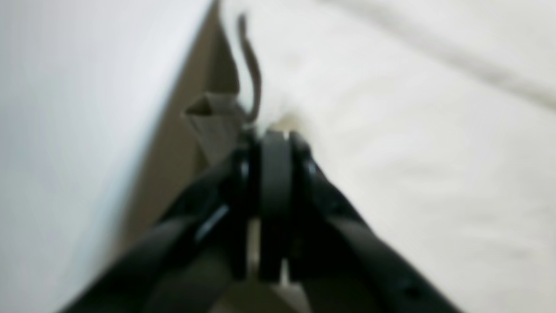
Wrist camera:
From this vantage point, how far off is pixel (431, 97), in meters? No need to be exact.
The estimated depth of pixel (431, 97) from the camera is 0.26 meters.
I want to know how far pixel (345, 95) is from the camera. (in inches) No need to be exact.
Looking through the camera, pixel (345, 95) is about 9 inches away.
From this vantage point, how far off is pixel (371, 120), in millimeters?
Pixel (371, 120) lies at roughly 230 millimeters from the camera.
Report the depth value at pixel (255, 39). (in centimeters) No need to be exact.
The distance between the lens and pixel (255, 39) is 21 centimeters.
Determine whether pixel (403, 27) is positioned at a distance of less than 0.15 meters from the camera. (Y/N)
N
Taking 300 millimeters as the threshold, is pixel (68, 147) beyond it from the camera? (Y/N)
N
